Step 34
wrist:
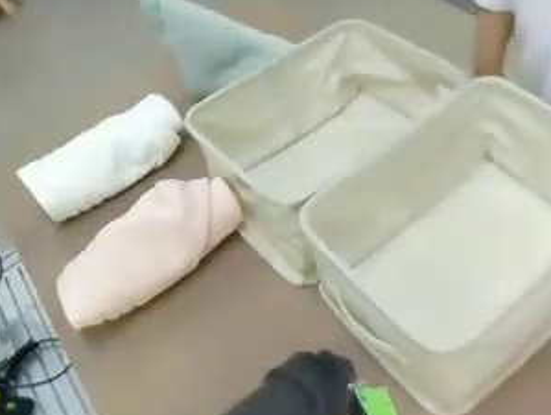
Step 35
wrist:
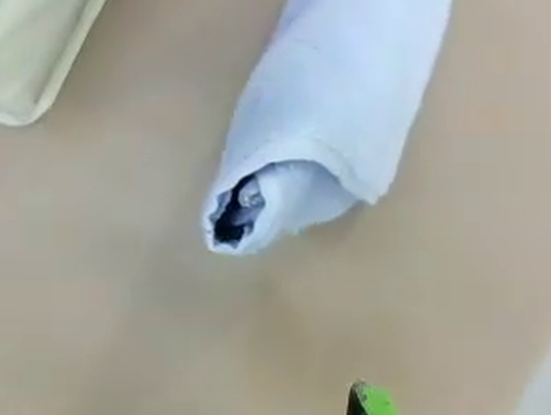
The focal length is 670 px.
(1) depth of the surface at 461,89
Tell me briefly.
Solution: About 407 millimeters.
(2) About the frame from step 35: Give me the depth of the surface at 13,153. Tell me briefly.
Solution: About 405 millimeters.
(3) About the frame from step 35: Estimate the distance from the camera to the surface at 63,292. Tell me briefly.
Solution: 410 millimeters.
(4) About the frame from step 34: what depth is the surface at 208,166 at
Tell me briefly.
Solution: Its depth is about 835 millimeters.
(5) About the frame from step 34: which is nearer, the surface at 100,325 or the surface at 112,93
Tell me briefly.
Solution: Going with the surface at 100,325.
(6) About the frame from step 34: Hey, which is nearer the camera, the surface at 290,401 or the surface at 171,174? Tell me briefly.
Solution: Should be the surface at 290,401.
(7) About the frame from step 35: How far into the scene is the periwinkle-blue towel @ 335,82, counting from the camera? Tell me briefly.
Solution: I'd say 256 millimeters.
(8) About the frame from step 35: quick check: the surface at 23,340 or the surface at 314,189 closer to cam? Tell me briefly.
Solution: the surface at 314,189
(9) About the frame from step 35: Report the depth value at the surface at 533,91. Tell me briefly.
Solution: Depth: 408 millimeters.
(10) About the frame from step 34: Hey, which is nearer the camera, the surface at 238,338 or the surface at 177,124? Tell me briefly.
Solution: That's the surface at 238,338.
